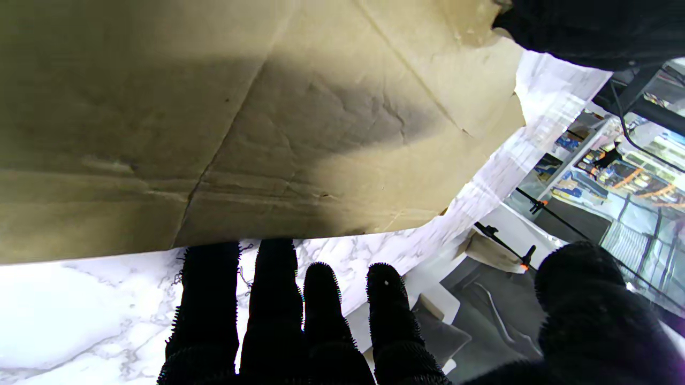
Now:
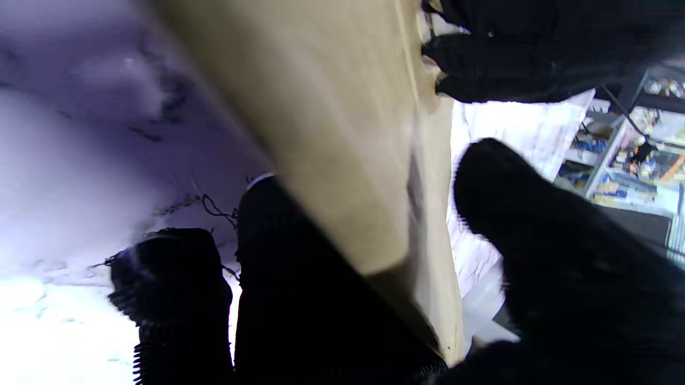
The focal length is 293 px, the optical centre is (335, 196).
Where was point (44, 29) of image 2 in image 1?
out of view
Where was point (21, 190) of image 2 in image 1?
out of view
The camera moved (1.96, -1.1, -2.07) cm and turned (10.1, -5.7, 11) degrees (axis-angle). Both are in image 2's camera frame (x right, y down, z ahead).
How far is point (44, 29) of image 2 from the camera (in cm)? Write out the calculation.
Match in image 1: out of view, so can't triangulate
Estimated depth ≈ 7.2 cm
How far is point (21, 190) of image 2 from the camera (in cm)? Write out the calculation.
Match in image 1: out of view, so can't triangulate
Estimated depth ≈ 8.1 cm
